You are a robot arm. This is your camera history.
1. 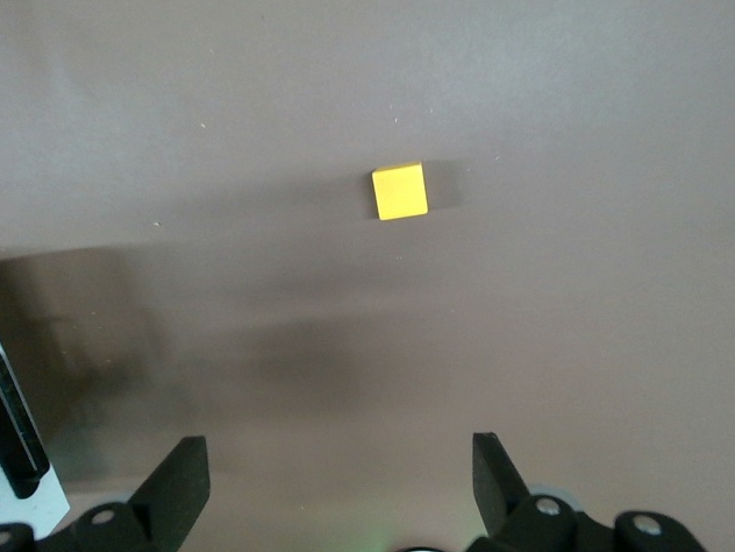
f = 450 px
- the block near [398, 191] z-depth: 460 mm
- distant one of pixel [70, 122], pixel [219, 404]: pixel [219, 404]
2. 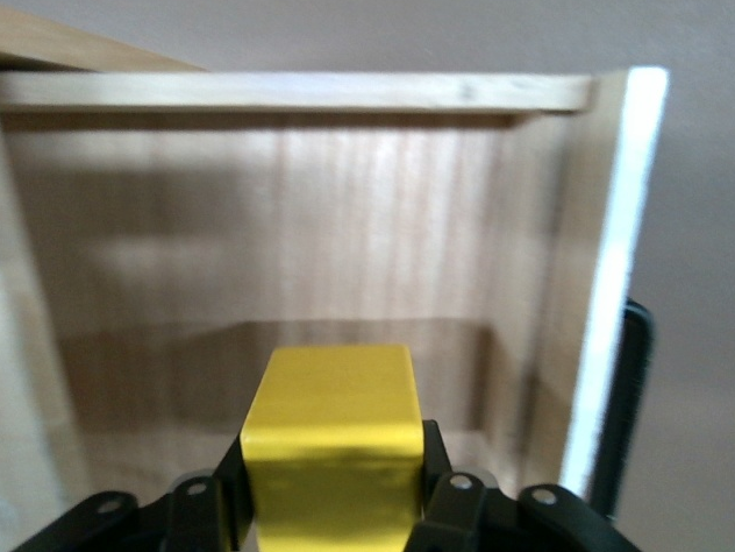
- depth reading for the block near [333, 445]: 121 mm
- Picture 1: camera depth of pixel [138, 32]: 477 mm
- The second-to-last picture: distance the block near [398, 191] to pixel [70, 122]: 389 mm
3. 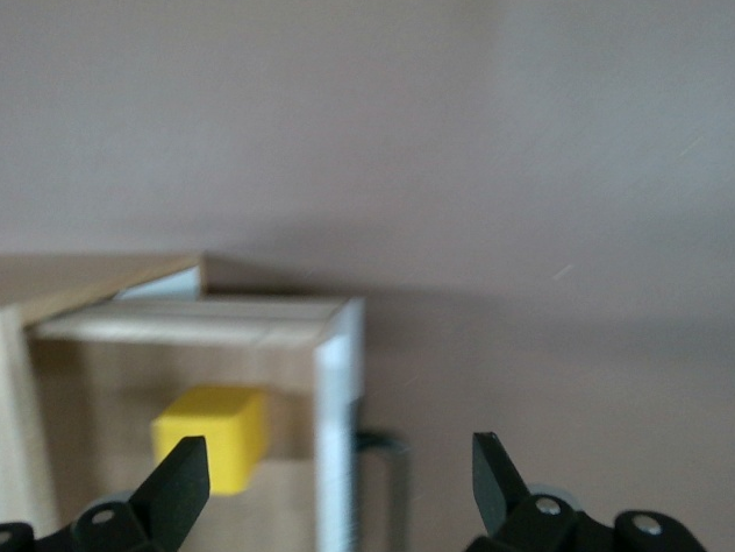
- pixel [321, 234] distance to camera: 406 mm
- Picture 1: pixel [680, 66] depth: 427 mm
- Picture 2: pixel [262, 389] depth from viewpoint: 142 mm
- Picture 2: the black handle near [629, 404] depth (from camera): 173 mm
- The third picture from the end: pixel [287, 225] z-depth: 527 mm
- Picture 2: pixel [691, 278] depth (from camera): 306 mm
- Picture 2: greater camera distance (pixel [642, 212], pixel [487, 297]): pixel [642, 212]
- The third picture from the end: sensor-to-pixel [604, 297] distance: 508 mm
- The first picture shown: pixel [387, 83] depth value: 465 mm
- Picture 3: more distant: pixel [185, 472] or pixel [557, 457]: pixel [557, 457]
